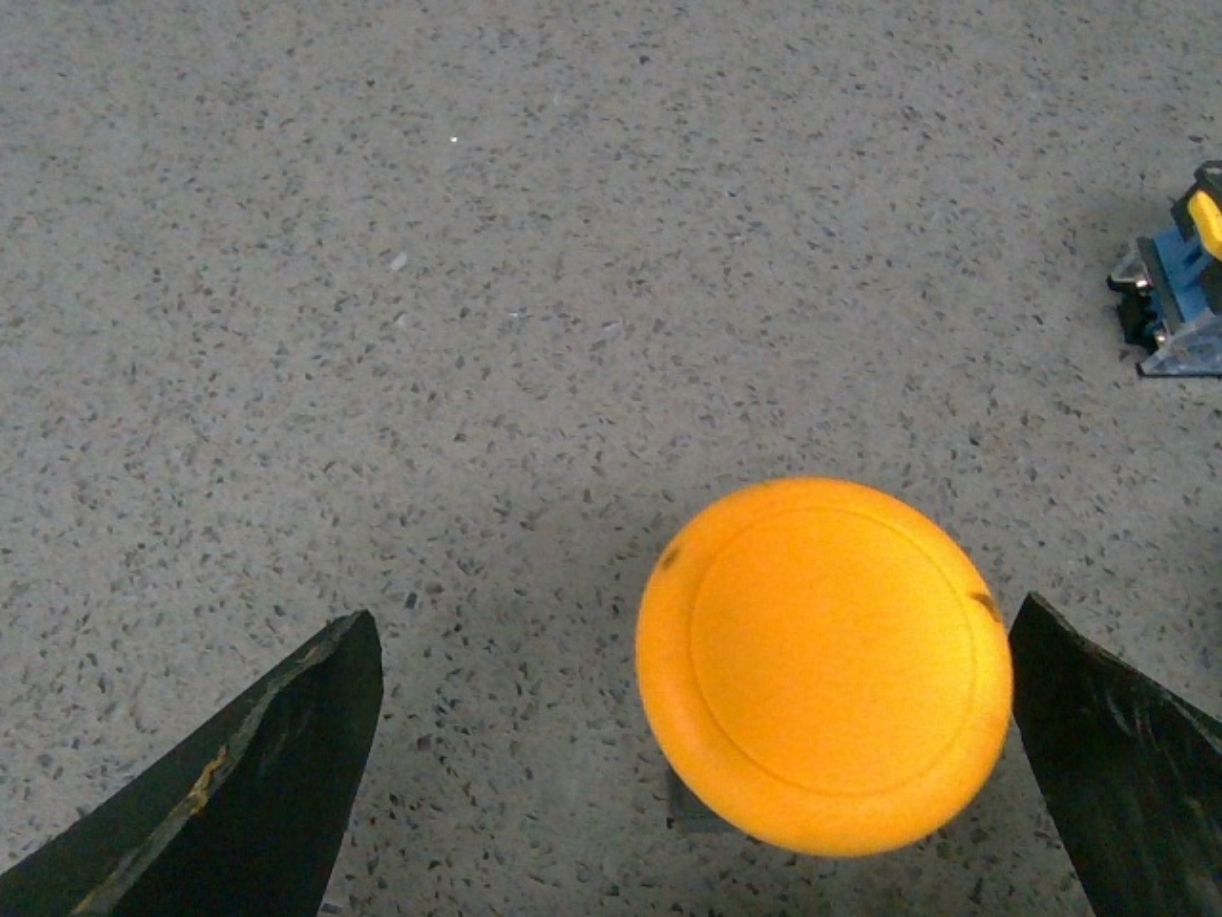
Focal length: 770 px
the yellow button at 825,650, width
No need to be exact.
About 37 millimeters, judging by the image.

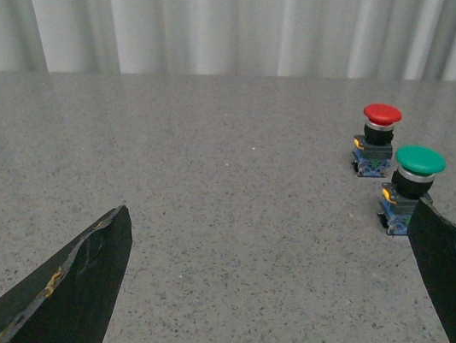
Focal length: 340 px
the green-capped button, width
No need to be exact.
About 35 millimeters, judging by the image.

